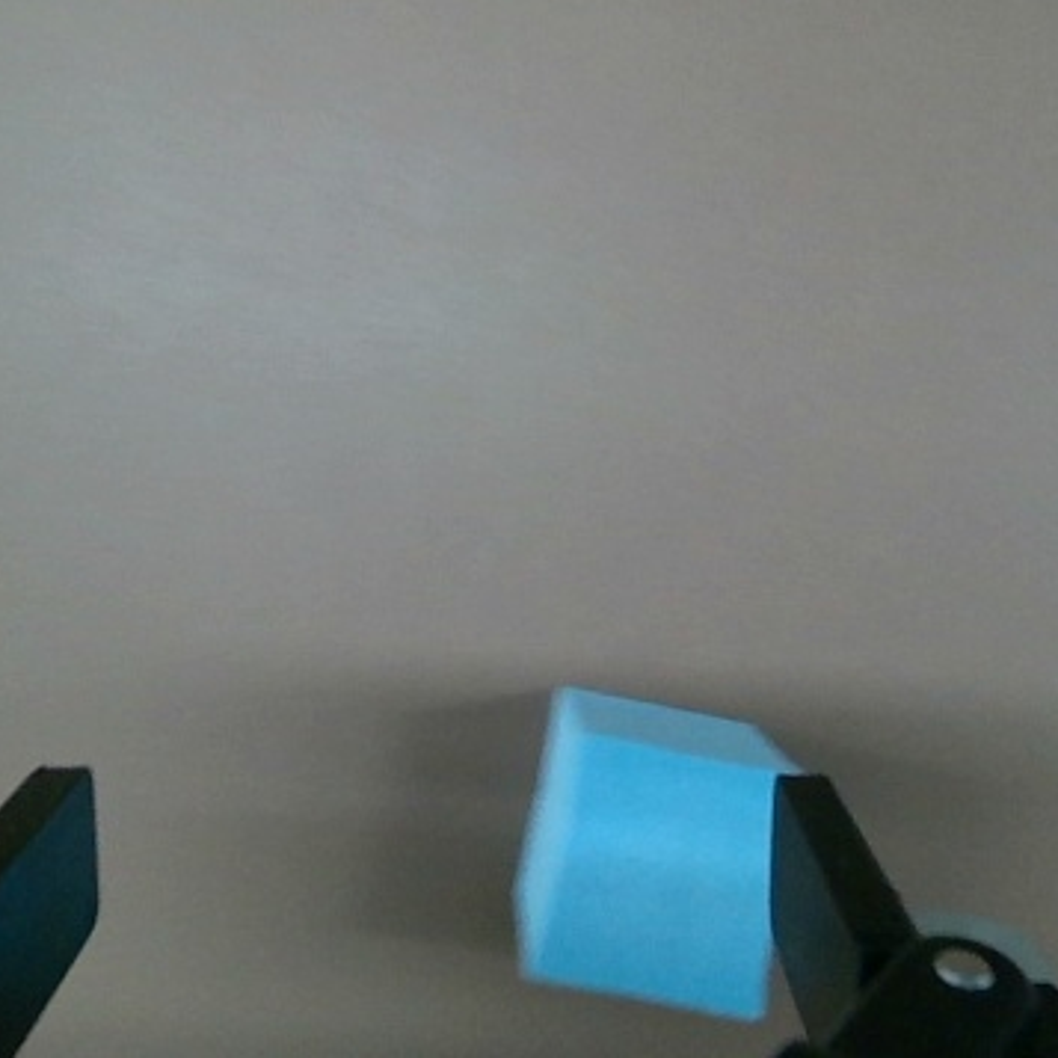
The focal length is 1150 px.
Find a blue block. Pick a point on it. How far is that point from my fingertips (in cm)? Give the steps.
Where the fingertips would meet: at (438, 793), depth ~ 16.4 cm
Blue block: at (641, 887), depth ~ 29.4 cm
Ahead = object depth - fingertip depth = 29.4 - 16.4 = 13.0 cm
Right of the fingertips ~ 4.4 cm
Down from the fingertips ~ 7.4 cm
Distance = sqrt(ahead**2 + right**2 + down**2) = sqrt(13.0**2 + 4.4**2 + 7.4**2) = 15.6 cm
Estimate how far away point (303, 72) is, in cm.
35.0
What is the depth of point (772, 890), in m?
0.15
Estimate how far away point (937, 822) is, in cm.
34.6
